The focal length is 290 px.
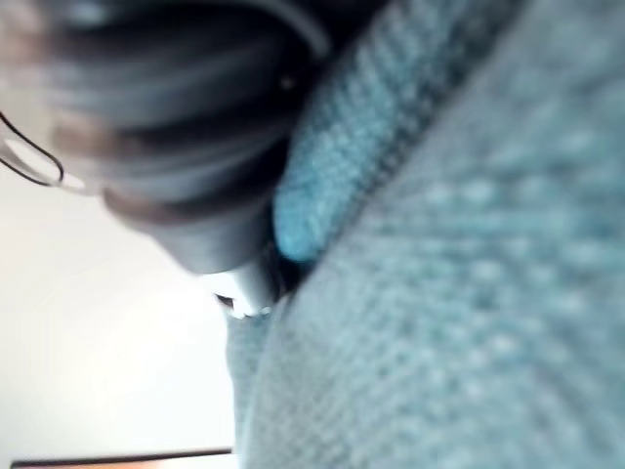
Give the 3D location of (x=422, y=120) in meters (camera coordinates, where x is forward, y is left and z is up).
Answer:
(0.061, -0.024, 0.026)

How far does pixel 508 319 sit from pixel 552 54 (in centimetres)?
4.1

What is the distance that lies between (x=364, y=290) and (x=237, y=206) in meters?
0.04

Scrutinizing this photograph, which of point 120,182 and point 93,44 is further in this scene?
point 120,182

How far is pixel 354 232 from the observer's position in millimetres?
71

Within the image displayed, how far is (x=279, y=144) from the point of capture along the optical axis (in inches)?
2.96

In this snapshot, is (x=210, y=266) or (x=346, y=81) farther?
(x=210, y=266)

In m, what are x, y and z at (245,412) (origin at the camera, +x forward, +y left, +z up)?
(0.095, 0.019, -0.054)

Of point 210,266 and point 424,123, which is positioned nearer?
point 424,123

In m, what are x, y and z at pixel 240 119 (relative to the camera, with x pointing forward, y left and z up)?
(0.068, 0.015, 0.029)

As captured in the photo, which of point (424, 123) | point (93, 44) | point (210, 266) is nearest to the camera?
point (93, 44)

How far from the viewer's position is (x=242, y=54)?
0.06 m

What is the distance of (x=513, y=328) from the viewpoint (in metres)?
0.05

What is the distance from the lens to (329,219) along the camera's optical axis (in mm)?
72

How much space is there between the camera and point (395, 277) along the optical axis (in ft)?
0.21

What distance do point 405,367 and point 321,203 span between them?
0.133ft

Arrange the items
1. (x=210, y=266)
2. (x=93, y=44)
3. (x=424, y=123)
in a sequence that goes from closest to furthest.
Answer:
1. (x=93, y=44)
2. (x=424, y=123)
3. (x=210, y=266)

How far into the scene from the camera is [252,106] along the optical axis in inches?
2.73

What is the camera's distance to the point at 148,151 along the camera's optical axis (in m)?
0.06

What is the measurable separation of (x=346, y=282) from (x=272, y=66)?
0.180ft

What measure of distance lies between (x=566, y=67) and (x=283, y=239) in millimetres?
68

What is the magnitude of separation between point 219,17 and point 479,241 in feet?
0.20

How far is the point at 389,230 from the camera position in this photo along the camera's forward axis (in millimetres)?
65
